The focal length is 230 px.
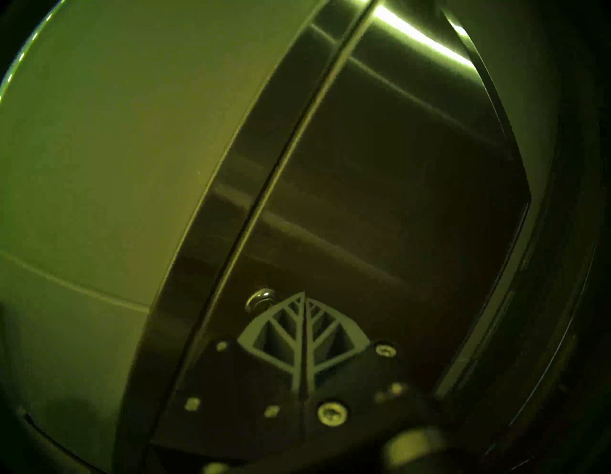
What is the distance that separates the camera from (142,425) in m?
0.12

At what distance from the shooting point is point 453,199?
204 mm

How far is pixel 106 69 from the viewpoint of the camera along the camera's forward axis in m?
0.08

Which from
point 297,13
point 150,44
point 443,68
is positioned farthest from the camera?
point 443,68

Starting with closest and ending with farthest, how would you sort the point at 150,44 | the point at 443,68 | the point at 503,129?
the point at 150,44 < the point at 443,68 < the point at 503,129

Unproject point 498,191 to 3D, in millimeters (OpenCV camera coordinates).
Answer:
(236, -57, 251)

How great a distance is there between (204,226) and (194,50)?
84 mm

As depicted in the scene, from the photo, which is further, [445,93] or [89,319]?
[445,93]

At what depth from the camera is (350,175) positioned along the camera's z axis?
14.4 centimetres

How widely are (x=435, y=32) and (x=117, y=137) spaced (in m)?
0.23

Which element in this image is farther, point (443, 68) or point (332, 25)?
point (443, 68)

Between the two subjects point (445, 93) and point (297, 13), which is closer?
point (297, 13)

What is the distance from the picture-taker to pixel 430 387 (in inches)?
12.61

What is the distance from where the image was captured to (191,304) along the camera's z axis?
0.391 feet

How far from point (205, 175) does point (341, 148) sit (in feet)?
0.26

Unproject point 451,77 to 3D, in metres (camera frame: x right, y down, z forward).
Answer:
(0.122, -0.134, 0.165)

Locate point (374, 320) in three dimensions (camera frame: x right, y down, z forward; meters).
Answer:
(0.060, 0.071, 0.195)

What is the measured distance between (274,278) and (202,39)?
0.13 m

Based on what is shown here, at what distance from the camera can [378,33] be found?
0.411ft

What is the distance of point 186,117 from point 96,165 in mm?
46

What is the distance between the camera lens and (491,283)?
319mm

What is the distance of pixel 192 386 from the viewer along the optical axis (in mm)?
62

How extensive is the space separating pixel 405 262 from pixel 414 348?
0.12m
